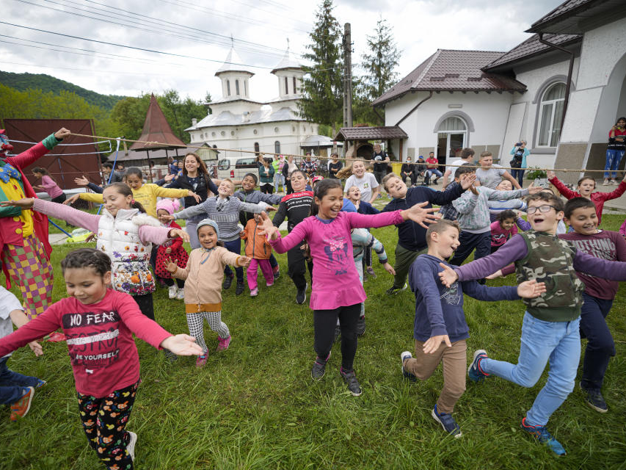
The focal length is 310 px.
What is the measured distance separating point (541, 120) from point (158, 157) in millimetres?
46480

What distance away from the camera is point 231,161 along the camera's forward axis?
91.9 feet

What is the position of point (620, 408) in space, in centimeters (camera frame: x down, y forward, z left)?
(145, 267, -258)

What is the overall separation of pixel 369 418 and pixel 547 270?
1.82 m

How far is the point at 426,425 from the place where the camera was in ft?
8.46

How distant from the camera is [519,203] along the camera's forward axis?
4937 mm

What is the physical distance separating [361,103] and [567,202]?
29467 millimetres

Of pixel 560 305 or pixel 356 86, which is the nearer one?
pixel 560 305

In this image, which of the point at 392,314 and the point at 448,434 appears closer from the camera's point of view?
the point at 448,434

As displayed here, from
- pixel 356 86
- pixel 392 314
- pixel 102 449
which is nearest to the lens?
pixel 102 449

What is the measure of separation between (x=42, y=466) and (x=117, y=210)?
2.15 meters

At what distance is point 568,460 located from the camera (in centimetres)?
225

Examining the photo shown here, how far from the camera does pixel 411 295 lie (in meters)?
4.74

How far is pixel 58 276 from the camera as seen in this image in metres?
6.16

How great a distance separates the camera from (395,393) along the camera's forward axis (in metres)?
2.89

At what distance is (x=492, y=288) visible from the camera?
245cm

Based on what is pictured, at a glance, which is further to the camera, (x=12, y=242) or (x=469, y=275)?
(x=12, y=242)

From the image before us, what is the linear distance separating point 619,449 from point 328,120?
26199 mm

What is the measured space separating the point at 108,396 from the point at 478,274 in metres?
2.70

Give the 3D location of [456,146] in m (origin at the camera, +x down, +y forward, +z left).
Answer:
(-5.12, 18.15, -8.24)

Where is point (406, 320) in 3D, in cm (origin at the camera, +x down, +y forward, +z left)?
(112, 409, -122)

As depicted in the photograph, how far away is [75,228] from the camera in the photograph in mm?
10259

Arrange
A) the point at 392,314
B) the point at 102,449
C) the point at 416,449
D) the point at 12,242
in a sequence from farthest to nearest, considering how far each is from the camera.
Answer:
the point at 392,314 → the point at 12,242 → the point at 416,449 → the point at 102,449
